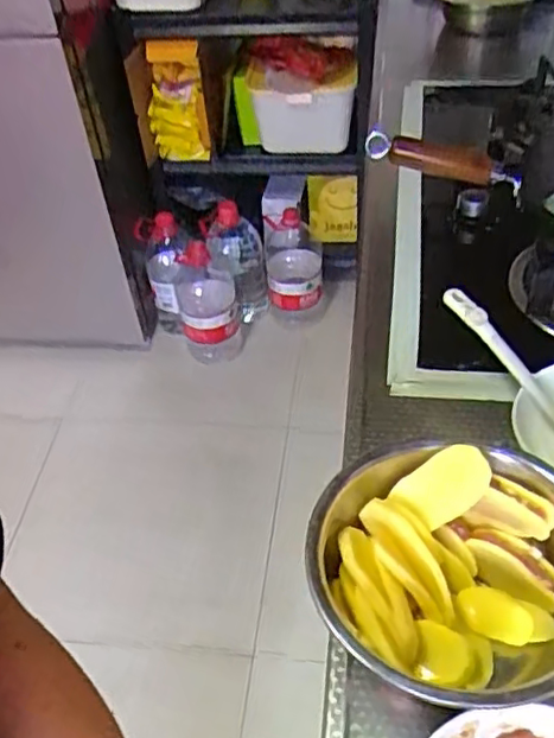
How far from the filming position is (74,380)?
202.2cm

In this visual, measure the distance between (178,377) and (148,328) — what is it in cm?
15.3

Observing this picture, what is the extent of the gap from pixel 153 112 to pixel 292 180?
377mm

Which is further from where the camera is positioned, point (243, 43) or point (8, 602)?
point (243, 43)

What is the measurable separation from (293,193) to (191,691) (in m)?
1.269

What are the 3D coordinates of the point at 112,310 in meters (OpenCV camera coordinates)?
(-0.441, -0.154, 1.976)

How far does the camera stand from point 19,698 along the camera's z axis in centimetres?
36.0

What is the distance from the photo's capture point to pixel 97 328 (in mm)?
2010

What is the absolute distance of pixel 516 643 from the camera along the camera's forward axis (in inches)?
22.26

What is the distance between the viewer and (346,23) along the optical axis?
1.587 metres

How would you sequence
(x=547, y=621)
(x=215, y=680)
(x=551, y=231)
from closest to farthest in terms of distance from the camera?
(x=547, y=621)
(x=551, y=231)
(x=215, y=680)

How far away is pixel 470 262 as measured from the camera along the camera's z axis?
1020 millimetres

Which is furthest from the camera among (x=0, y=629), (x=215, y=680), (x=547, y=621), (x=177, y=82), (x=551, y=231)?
(x=177, y=82)

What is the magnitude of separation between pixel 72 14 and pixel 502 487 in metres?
1.398

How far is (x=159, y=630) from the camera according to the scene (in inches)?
59.44

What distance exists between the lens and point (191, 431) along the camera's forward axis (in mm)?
1881

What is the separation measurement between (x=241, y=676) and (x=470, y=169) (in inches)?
38.11

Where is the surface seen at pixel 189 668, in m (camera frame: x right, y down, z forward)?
(-0.166, 0.566, 1.327)

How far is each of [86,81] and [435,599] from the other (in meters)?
1.455

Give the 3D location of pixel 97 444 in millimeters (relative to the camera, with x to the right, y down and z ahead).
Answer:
(-472, 201, 1913)

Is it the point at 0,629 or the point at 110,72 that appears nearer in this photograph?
the point at 0,629

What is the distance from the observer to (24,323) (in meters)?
2.033

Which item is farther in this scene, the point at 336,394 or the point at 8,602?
the point at 336,394
